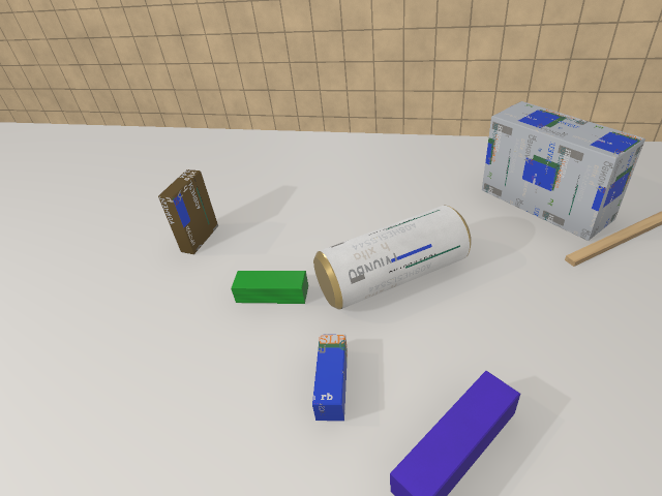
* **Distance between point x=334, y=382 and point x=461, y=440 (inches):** 4
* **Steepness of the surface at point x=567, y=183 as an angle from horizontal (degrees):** 90
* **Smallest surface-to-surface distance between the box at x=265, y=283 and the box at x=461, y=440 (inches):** 6
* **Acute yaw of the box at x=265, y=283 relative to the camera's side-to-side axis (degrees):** 6
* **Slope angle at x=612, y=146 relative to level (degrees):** 0
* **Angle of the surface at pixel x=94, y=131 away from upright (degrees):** 90
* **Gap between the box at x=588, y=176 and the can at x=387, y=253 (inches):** 4
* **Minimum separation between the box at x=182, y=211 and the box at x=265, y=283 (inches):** 3
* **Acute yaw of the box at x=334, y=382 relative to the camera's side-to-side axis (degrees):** 86
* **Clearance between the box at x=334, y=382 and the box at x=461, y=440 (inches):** 2
